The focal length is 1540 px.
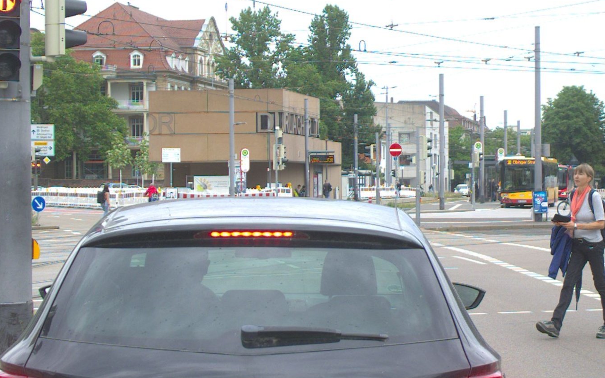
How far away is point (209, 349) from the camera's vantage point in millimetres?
4352

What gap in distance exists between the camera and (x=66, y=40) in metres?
13.2

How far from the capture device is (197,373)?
4.33 metres

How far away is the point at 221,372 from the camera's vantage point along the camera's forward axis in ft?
14.4

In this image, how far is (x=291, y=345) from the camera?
4325 mm

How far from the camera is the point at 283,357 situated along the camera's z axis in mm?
4363

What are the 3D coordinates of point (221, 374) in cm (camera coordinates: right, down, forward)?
(-23, 52, 432)

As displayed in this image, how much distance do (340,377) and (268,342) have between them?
0.74ft

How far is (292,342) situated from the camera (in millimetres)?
4339

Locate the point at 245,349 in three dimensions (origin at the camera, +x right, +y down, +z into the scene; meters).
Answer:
(-0.16, 0.45, 4.34)

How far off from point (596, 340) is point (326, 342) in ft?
38.0

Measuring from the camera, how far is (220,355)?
4409mm

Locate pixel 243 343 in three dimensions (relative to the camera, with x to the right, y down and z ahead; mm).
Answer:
(-173, 449, 4481)

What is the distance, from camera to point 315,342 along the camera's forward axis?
437 cm
